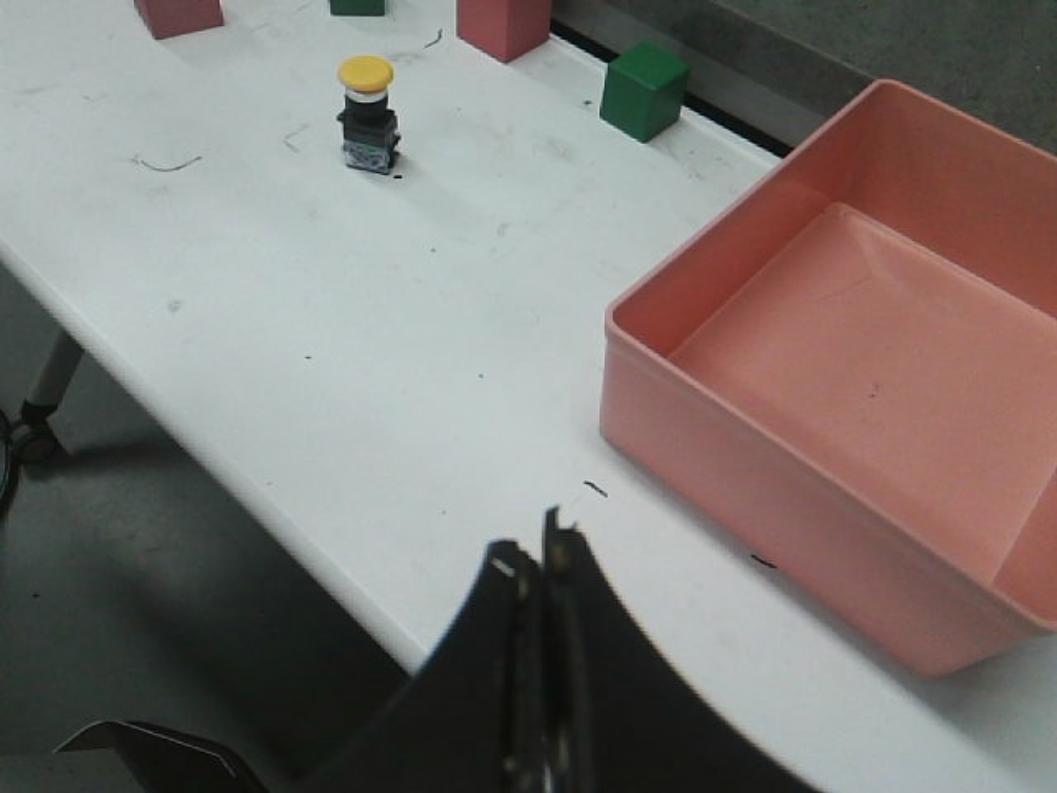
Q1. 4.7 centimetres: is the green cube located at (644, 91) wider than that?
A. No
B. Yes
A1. B.

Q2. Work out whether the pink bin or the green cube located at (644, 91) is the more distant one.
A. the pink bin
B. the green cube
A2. B.

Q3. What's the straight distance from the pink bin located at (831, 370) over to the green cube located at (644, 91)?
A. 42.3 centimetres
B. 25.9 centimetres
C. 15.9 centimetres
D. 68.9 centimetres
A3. B.

